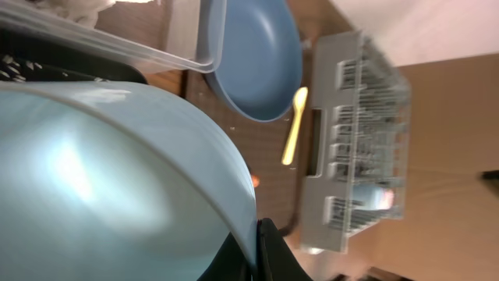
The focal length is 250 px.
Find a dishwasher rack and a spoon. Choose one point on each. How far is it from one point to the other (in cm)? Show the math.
Dishwasher rack: pixel (352, 59), depth ≈ 52.0 cm
Spoon: pixel (293, 135), depth ≈ 50.2 cm
Gap across the image ≈ 20.1 cm
Depth gap = 52.0 - 50.2 = 1.8 cm
Distance = √(gap across the image² + depth gap²) = √(20.1² + 1.8²) = 20.2 cm
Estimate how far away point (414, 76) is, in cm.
98.0
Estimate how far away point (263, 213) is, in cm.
45.6
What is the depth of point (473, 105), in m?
0.853
